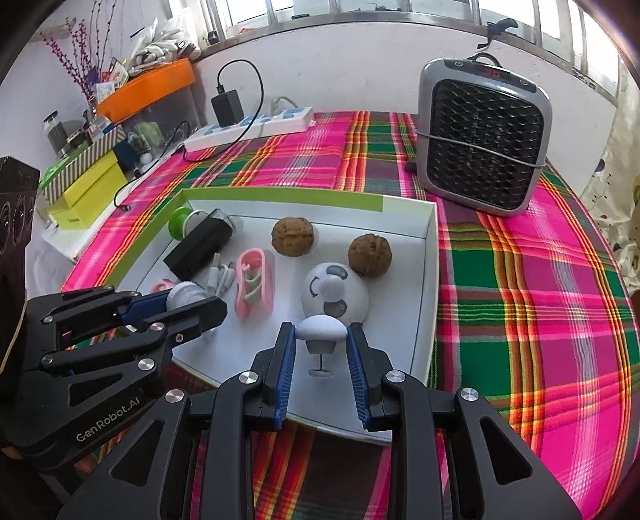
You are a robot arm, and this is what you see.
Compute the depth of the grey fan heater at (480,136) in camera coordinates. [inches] 5.4 inches
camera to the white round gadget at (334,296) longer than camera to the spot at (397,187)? no
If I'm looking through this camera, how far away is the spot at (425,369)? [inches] 3.5 inches
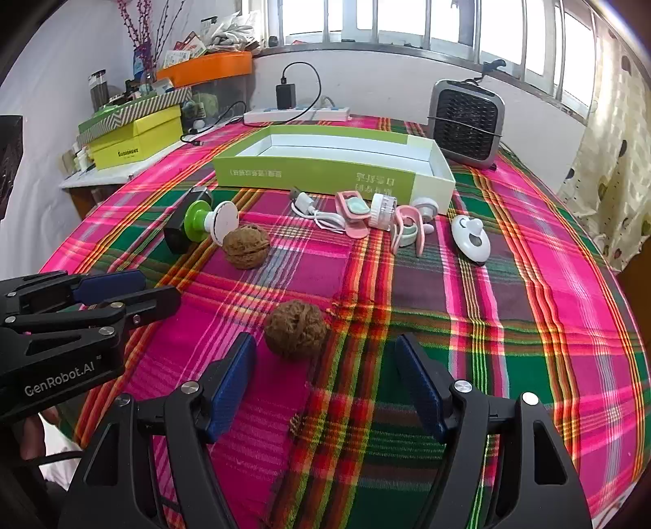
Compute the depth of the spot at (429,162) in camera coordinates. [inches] 11.6 inches
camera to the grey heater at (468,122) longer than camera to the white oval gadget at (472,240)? yes
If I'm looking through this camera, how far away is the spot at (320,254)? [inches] 6.8 inches
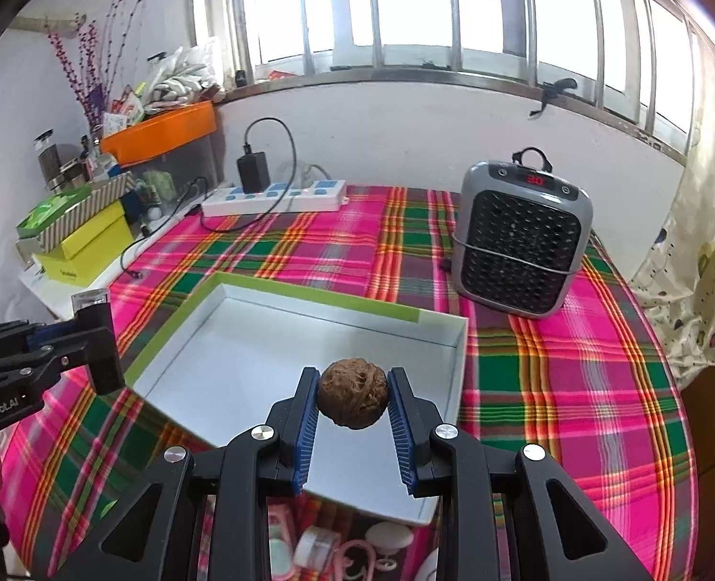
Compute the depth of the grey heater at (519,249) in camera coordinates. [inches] 8.3 inches
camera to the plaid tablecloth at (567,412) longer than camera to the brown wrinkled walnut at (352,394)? yes
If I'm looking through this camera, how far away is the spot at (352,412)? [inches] 3.8 inches
